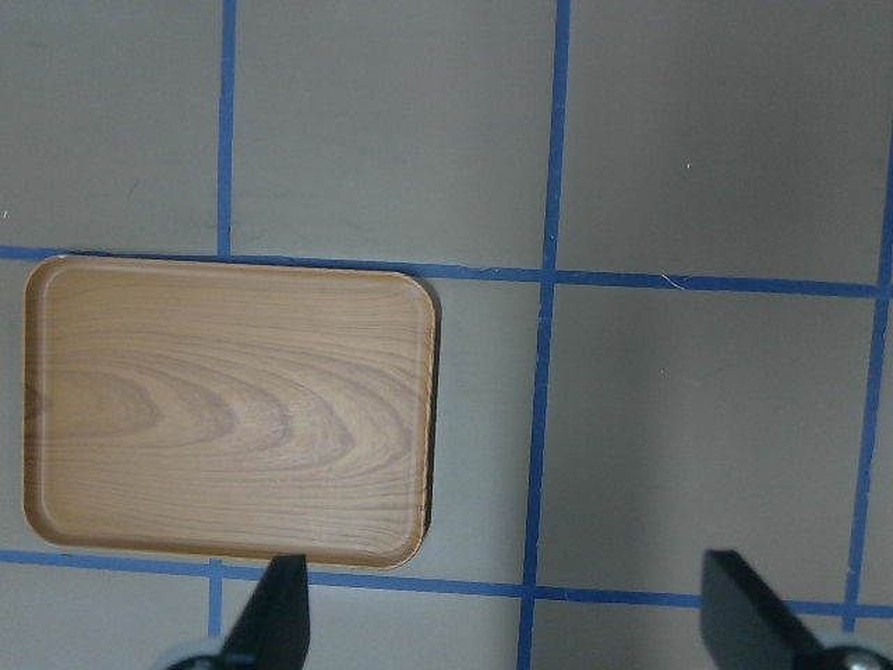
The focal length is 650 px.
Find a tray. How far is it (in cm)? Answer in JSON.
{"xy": [221, 408], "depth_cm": 49.6}
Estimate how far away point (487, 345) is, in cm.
48.6
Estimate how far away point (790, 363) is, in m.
0.479
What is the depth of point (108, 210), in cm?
49.0
